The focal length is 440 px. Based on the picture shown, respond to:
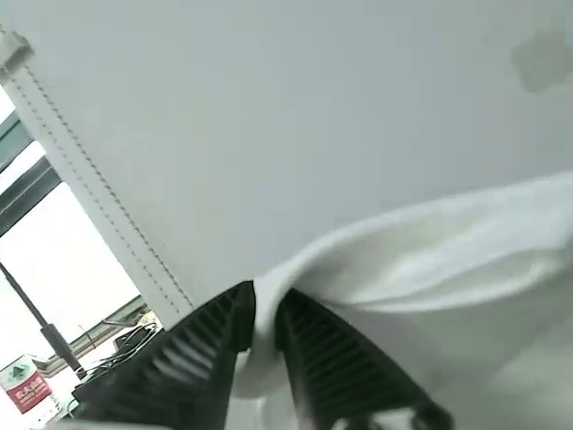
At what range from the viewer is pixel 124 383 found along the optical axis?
0.289ft

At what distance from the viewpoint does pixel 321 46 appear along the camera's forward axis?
0.552 meters

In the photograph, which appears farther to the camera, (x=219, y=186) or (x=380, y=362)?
(x=219, y=186)

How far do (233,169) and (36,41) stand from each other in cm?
34.4

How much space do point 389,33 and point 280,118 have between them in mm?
168

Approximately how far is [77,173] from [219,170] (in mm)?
221

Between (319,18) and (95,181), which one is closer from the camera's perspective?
(319,18)

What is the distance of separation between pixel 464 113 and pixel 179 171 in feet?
1.252

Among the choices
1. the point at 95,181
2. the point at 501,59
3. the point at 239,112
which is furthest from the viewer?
the point at 95,181

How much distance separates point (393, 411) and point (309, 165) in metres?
0.509

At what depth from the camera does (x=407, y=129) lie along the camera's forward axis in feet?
1.795

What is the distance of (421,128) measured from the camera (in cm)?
54.3

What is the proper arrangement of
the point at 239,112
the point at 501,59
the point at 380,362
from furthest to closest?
the point at 239,112, the point at 501,59, the point at 380,362

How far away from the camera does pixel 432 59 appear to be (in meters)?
0.529

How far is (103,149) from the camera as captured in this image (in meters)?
0.636

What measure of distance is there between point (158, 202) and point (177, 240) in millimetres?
61

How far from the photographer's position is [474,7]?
51.1cm

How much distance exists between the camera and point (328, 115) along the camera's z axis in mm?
564

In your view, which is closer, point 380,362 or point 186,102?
point 380,362

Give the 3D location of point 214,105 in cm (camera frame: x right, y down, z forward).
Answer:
(-9.7, -14.8, 59.2)

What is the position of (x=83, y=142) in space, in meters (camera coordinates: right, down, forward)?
(-0.297, -0.106, 0.642)

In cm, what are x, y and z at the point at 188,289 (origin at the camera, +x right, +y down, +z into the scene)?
(-14.4, 11.0, 64.2)

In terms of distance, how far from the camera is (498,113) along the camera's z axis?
20.67 inches
